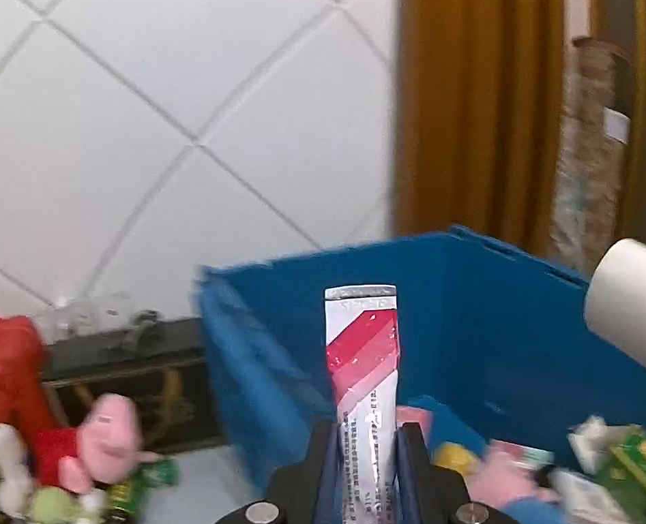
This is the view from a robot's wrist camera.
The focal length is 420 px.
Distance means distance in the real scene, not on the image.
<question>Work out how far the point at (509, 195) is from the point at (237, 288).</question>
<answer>approx. 74.1 centimeters</answer>
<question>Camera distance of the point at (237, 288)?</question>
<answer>approx. 50.5 centimeters</answer>
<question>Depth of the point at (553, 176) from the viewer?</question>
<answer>approx. 101.0 centimeters</answer>
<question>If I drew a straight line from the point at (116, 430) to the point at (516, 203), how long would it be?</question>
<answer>approx. 97.9 centimeters</answer>
